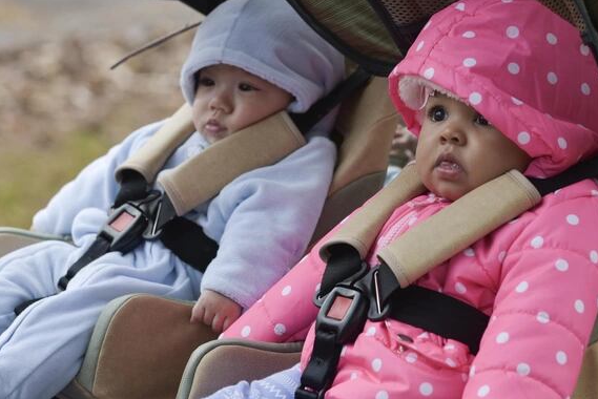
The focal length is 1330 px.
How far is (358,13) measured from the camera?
2792mm

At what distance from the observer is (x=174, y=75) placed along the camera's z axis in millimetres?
7458

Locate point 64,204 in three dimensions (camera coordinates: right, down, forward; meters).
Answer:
(-0.56, 0.01, 3.21)

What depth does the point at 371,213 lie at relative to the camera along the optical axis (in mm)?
2494

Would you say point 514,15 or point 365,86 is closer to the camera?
point 514,15

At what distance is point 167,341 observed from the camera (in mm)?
2699

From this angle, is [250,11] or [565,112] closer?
[565,112]

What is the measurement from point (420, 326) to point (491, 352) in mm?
221

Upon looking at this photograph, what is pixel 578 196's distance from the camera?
2.28 m

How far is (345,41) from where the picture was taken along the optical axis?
9.23 ft

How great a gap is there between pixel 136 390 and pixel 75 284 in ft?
0.89

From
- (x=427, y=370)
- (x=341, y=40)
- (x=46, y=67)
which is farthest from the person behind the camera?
(x=46, y=67)

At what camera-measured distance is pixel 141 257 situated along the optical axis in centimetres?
290

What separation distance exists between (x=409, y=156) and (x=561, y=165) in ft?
4.25

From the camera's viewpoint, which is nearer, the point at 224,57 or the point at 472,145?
the point at 472,145

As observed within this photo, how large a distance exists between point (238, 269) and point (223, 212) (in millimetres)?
204

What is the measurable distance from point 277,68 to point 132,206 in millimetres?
443

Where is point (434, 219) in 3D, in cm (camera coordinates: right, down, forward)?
(24, 4, 230)

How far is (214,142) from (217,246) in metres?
0.25

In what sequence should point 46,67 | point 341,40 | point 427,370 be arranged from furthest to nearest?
point 46,67 → point 341,40 → point 427,370

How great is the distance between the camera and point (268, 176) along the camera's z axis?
2901 millimetres

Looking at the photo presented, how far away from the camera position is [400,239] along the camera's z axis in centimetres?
231

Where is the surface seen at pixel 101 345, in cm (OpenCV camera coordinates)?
(-39, 29, 263)
